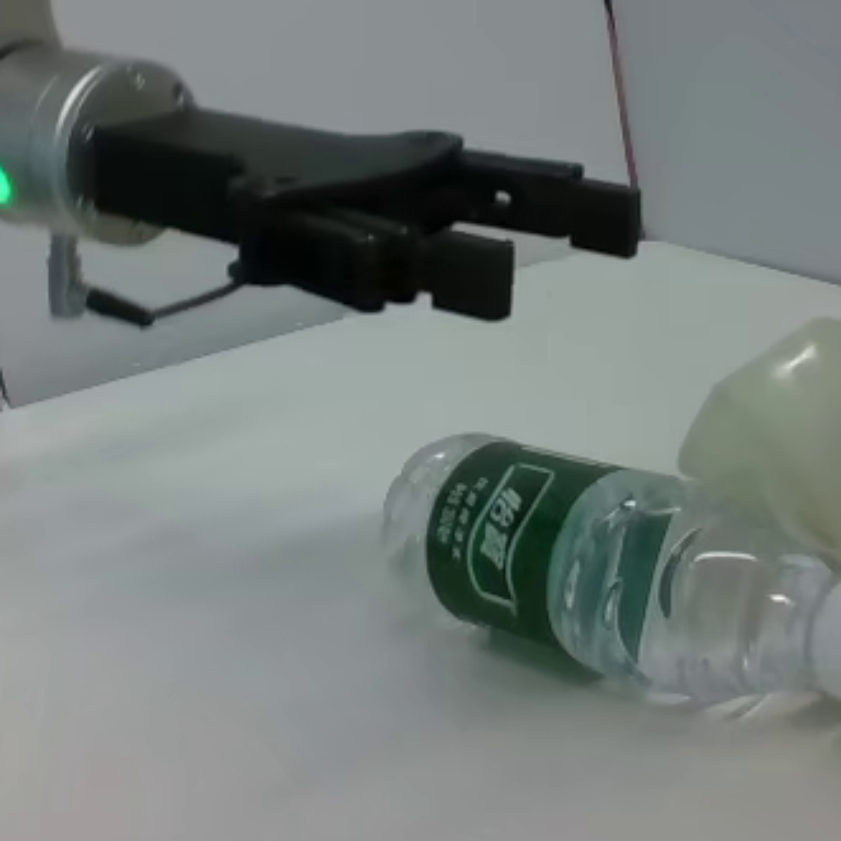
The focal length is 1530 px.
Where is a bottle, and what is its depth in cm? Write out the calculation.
Position in the image: (654, 578)
Opposite edges: (616, 684), (700, 488)
Size in the image = √((700 − 616)² + (684 − 488)²) = 213 px
Real size ≈ 6.0 cm
Distance from the camera = focal length × real size / size in the image = 1530 × 6.0 / 213 = 43.1 cm
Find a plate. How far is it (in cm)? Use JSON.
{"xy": [832, 397], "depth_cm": 54.1}
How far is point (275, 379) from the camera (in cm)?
81.2
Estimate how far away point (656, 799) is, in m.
0.398
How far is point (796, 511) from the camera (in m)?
0.494
